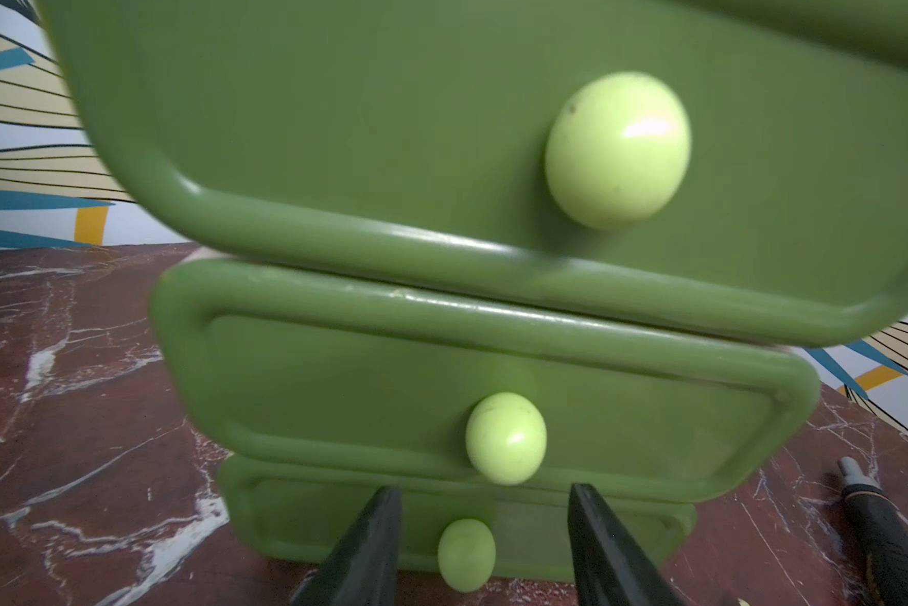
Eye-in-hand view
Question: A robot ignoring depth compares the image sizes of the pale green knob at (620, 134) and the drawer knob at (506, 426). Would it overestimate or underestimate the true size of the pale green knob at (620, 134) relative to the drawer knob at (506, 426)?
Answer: overestimate

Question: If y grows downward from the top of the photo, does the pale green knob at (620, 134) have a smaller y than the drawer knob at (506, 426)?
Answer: yes

